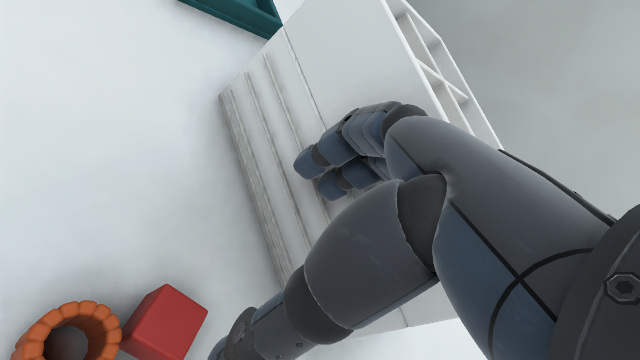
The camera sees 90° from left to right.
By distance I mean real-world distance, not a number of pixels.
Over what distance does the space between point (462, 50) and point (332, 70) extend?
1304mm

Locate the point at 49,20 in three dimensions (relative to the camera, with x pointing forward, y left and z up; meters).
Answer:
(0.205, 0.173, 0.102)

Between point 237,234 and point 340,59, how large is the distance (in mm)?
142

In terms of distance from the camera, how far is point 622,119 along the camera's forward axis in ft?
3.323

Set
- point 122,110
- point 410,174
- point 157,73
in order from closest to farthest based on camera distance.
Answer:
point 410,174, point 122,110, point 157,73

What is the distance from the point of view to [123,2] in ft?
0.840

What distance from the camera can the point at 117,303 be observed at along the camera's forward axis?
0.540 feet

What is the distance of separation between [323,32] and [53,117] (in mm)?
168

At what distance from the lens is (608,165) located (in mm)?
1035

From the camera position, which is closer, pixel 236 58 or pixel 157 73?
pixel 157 73

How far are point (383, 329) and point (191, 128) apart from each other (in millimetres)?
197

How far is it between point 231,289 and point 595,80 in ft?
4.372

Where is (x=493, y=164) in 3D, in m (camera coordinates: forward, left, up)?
(0.067, -0.036, 0.003)

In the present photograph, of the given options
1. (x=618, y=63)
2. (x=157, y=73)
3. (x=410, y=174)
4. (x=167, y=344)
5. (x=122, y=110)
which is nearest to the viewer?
(x=410, y=174)

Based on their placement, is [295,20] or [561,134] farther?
[561,134]

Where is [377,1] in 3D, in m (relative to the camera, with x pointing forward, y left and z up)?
(0.189, -0.034, 0.105)

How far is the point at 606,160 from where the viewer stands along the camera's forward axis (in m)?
1.038

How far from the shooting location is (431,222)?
0.068m

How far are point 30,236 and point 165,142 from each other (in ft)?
0.317

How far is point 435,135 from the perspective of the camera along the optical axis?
0.086 metres

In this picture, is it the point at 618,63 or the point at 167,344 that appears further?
the point at 618,63

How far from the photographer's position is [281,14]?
18.08 inches

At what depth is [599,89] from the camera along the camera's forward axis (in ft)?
3.426
